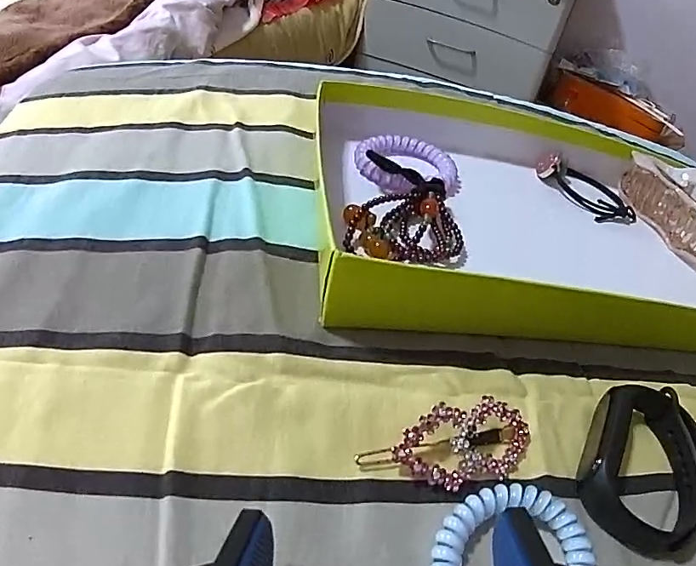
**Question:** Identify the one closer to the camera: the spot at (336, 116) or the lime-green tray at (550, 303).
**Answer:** lime-green tray at (550, 303)

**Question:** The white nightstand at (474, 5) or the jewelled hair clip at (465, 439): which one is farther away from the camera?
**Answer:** white nightstand

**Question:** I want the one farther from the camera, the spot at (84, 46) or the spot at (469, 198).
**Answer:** spot at (84, 46)

